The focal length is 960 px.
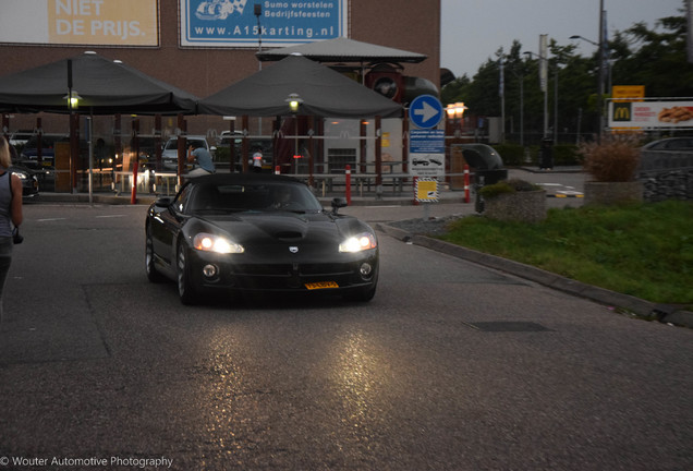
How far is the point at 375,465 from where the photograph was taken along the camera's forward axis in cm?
446

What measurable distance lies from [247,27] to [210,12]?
9.34 ft

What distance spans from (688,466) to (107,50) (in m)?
57.6

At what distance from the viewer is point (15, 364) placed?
6.53 m

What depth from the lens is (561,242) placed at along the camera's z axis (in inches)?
594

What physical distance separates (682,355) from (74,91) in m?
21.9

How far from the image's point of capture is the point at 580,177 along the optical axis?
44188 mm

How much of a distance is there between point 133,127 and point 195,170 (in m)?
9.36

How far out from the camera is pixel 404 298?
10.2 metres

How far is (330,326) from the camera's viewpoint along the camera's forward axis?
27.1 ft

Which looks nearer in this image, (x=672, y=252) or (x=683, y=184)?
(x=672, y=252)

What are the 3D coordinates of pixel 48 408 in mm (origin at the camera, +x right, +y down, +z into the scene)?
(-1670, 968, 5371)

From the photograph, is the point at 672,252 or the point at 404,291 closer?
the point at 404,291

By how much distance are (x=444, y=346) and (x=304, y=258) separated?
1.93 meters

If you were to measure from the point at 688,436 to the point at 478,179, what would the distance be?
17008 mm

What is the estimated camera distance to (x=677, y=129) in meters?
48.2

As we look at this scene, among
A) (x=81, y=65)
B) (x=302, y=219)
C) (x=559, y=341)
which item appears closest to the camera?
(x=559, y=341)

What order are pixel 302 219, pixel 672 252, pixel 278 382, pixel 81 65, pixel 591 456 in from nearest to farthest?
pixel 591 456 < pixel 278 382 < pixel 302 219 < pixel 672 252 < pixel 81 65

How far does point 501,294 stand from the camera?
35.3ft

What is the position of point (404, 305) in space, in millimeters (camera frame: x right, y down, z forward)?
(584, 704, 9602)

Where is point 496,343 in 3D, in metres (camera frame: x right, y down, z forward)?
(1.20, 0.87, 7.67)

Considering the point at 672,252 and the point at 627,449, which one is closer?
the point at 627,449

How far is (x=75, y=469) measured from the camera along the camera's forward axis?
14.2ft
